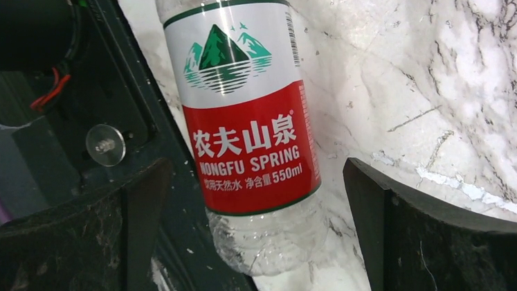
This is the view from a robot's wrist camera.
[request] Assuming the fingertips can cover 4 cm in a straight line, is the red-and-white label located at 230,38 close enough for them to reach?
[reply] nope
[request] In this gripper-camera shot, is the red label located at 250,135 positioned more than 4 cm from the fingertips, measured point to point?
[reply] nope
